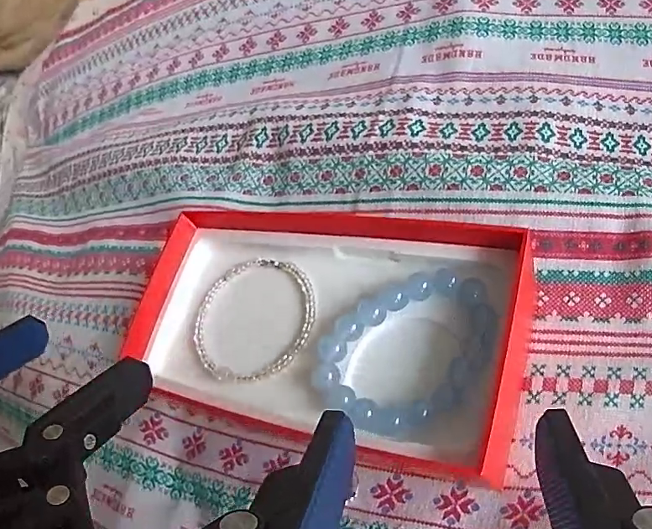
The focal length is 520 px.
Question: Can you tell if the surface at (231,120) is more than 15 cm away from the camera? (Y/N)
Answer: Y

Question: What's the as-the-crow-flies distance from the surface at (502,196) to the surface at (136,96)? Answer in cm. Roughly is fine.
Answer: Around 39 cm, point to point.

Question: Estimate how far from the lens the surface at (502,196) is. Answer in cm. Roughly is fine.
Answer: Roughly 24 cm.

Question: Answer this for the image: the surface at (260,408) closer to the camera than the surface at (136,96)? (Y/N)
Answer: Y

